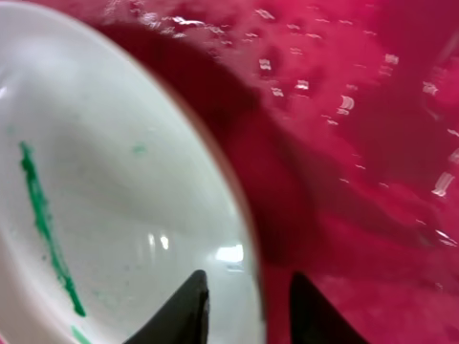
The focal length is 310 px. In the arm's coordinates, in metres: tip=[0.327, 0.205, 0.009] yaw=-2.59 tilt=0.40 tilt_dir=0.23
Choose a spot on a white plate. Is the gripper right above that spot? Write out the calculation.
White plate: at (48, 89)
Spot straight below the gripper: (261, 264)
Error right in the picture ≈ -0.090 m
Error up in the picture ≈ 0.056 m
Picture right, in the arm's axes = (cos(yaw), sin(yaw)) = (cos(-2.59), sin(-2.59)) = (-0.852, -0.524)
Picture up, in the arm's axes = (-sin(yaw), cos(yaw)) = (0.524, -0.852)
Move = error right * picture right + error up * picture up = -0.090 * (-0.852, -0.524) + 0.056 * (0.524, -0.852) = (0.106, -0.001) m
Target = tip + move = (0.327, 0.205) + (0.106, -0.001) = (0.433, 0.204) m
Length of the move = sqrt(0.106^2 + (-0.001)^2) = 0.106 m
Lined up (within 0.02 m)? 0.106 >= 0.02, so no
